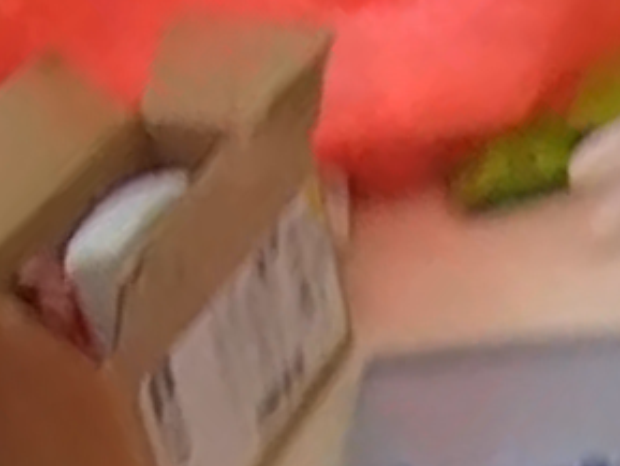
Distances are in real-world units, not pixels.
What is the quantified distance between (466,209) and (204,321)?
0.210m

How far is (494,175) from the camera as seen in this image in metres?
0.738

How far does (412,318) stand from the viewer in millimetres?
671

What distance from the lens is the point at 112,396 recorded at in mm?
515

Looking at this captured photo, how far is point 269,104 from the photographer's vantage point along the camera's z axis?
1.834ft

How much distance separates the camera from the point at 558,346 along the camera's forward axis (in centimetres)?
64.0

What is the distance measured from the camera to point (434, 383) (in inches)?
24.85

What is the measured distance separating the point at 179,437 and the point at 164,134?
156 millimetres

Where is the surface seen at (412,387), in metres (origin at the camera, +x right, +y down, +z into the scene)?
(0.041, 0.062, 0.633)

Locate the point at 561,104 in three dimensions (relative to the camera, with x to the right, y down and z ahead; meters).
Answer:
(0.122, -0.062, 0.759)

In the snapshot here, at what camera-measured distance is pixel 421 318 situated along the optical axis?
67.1 cm

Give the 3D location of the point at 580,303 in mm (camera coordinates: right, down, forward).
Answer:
(113, 30, 658)

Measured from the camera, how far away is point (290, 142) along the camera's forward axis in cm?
57.9

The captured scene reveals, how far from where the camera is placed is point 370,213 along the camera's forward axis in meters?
0.730
